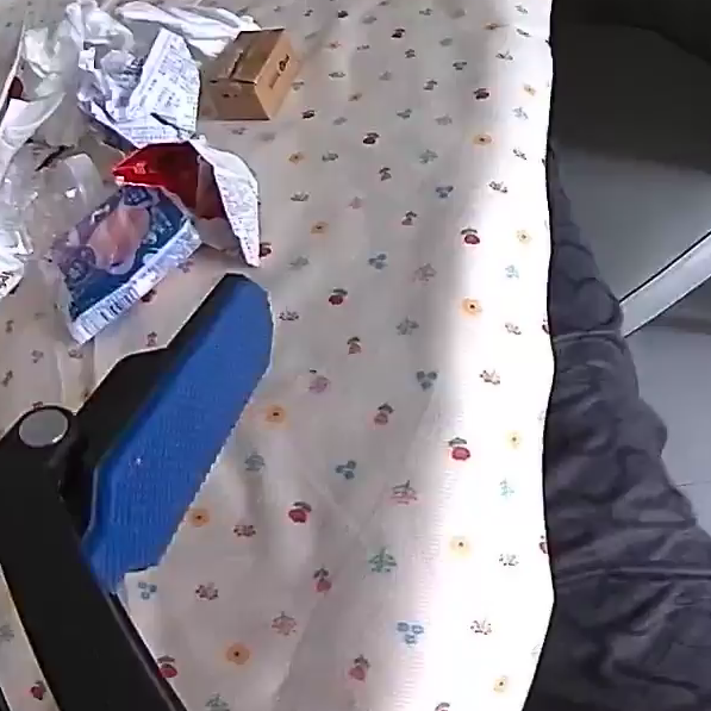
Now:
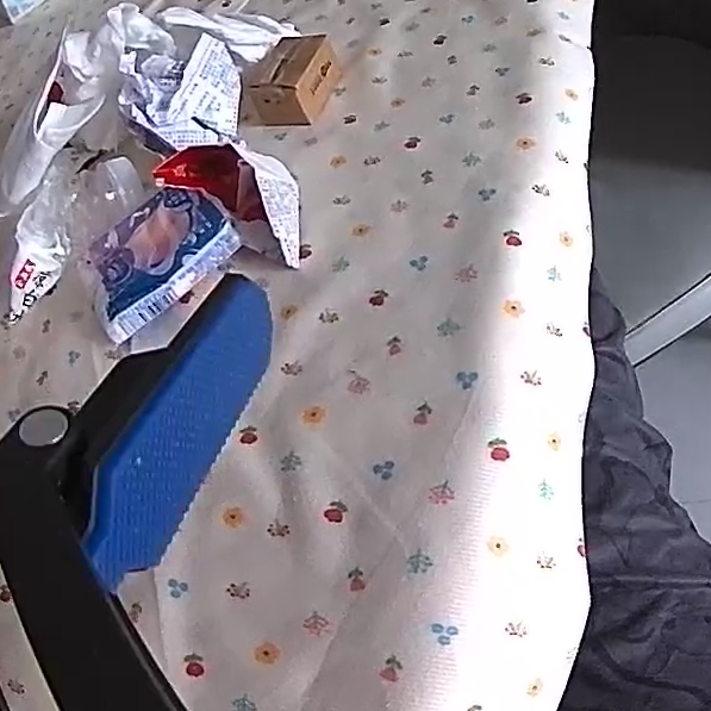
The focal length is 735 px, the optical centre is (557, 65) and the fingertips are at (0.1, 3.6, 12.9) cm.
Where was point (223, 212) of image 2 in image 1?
[183, 210]
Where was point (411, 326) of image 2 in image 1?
[370, 325]
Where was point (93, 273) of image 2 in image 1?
[55, 272]
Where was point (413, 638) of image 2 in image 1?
[380, 638]
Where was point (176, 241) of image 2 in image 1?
[137, 239]
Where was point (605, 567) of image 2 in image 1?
[612, 559]
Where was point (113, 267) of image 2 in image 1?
[75, 266]
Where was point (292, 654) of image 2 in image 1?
[261, 654]
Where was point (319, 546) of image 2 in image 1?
[284, 546]
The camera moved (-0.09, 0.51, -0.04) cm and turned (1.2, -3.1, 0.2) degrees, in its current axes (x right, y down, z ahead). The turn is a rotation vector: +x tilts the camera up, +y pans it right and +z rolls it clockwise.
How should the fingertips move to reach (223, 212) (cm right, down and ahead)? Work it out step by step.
In image 1: (183, 210)
Lens distortion: too large to triangulate
Depth by eye ≈ 27.9 cm
Right of the camera ≈ -13.9 cm
Down from the camera ≈ 6.1 cm
From the fingertips = (right, down, depth) - fingertips = (-13.9, 6.1, 27.9) - (0.1, 3.6, 12.9) = (-14.0, 2.5, 15.0) cm
Between the fingers? no
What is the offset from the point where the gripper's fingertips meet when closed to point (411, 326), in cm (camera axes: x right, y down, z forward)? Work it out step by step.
In image 1: (370, 325)
Lens distortion: too large to triangulate
Depth by eye ≈ 24.6 cm
Right of the camera ≈ -5.2 cm
Down from the camera ≈ 9.3 cm
From the fingertips = (right, down, depth) - fingertips = (-5.2, 9.3, 24.6) - (0.1, 3.6, 12.9) = (-5.3, 5.7, 11.7) cm
Between the fingers? no
